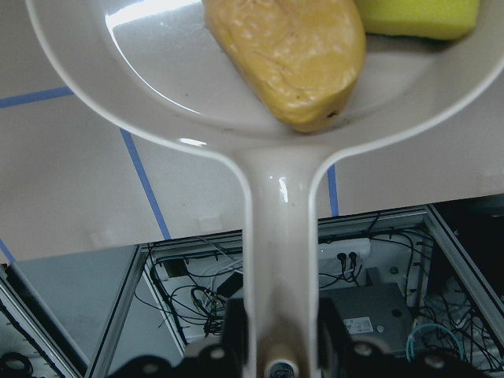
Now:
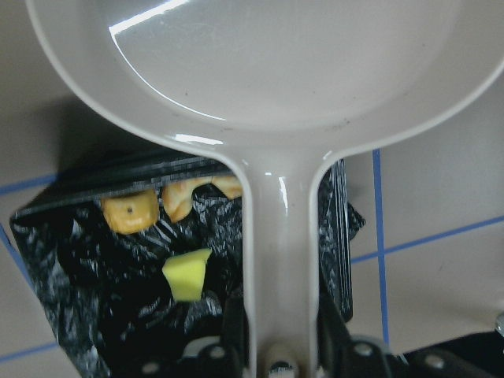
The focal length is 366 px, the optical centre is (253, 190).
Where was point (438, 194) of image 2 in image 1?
out of view
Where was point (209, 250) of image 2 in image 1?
out of view
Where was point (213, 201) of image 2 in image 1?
out of view
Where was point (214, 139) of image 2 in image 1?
moved
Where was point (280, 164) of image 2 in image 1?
moved
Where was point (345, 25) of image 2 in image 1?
out of view
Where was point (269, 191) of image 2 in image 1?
moved
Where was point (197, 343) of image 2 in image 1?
on the gripper
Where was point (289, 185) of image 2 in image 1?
moved
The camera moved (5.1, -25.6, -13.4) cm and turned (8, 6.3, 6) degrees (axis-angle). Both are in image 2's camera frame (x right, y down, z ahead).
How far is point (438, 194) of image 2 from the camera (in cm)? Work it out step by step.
In image 1: out of view, so can't triangulate
Depth ≈ 52.7 cm
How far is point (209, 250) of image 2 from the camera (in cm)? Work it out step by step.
In image 1: out of view, so can't triangulate
Depth ≈ 46.6 cm
